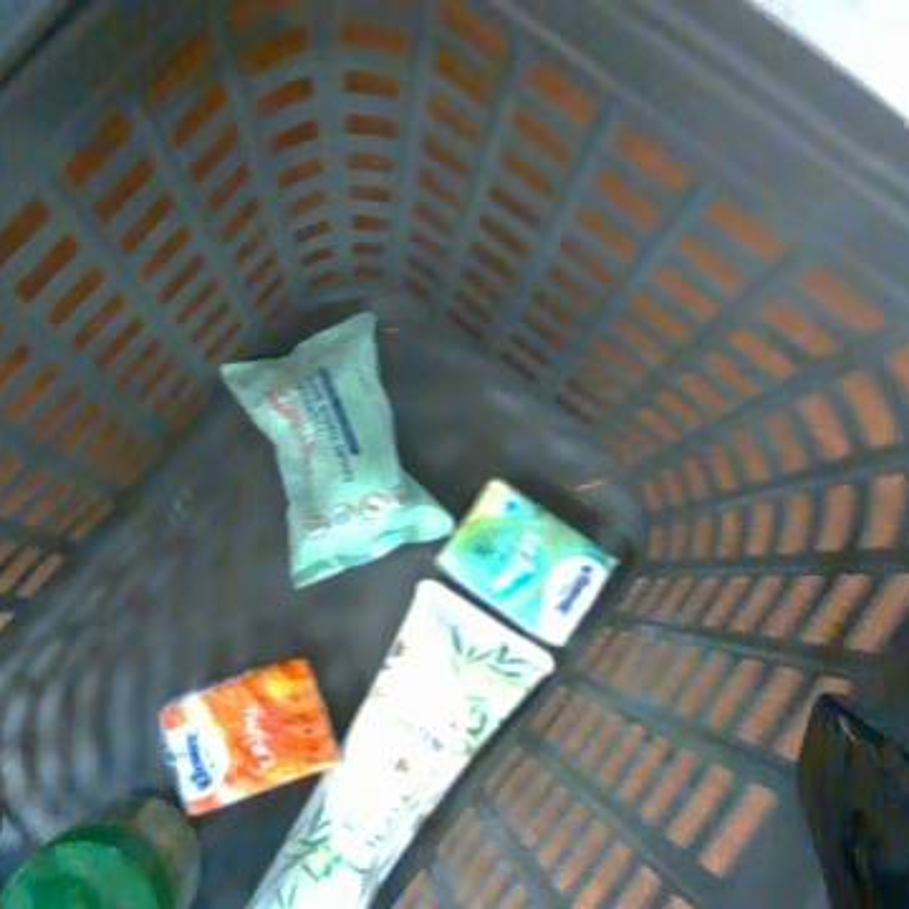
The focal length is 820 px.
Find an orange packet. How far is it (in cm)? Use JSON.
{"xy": [251, 741], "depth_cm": 38.7}
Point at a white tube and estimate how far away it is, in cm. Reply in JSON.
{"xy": [463, 667], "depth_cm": 39.3}
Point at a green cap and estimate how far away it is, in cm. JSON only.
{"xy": [77, 869], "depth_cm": 31.8}
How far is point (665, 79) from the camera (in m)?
0.222
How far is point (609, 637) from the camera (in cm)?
38.8
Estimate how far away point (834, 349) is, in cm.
25.8
